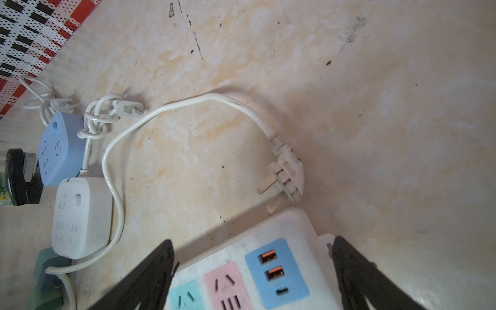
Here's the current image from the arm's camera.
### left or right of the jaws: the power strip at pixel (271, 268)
right

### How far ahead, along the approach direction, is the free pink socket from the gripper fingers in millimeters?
12 mm

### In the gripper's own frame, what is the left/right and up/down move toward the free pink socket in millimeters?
17 mm left, then 64 mm down

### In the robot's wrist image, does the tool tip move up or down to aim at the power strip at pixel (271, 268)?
down

